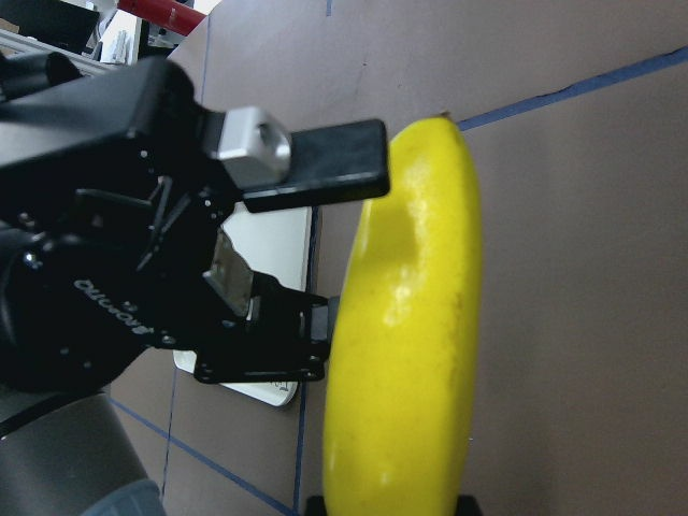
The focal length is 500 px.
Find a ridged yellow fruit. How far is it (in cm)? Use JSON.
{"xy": [402, 362], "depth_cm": 12.4}
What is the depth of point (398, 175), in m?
0.149
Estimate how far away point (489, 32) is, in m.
0.426
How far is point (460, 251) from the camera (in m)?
0.131
